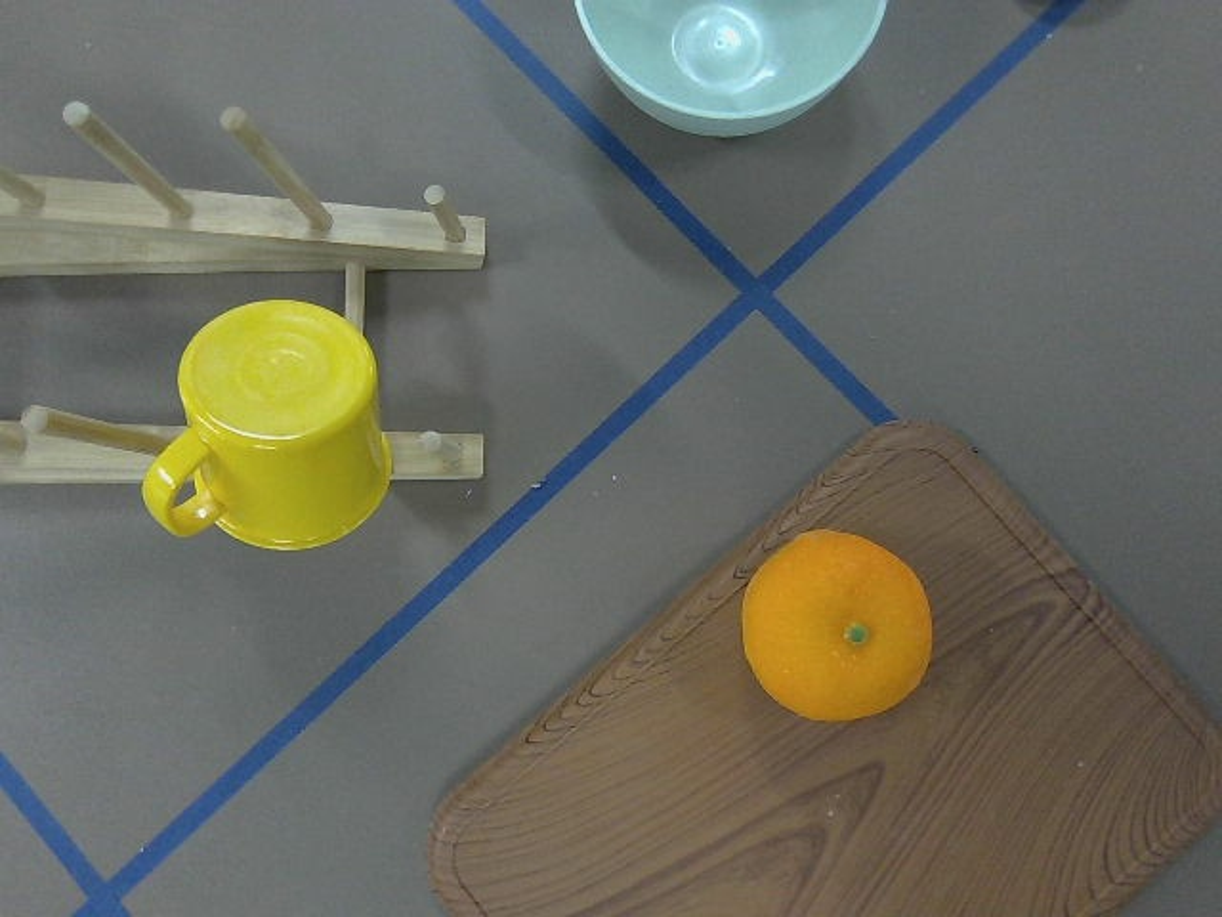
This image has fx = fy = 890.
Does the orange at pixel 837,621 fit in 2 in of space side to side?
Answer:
No
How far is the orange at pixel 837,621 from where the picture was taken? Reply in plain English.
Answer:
The distance between the lens and the orange at pixel 837,621 is 13.0 in.
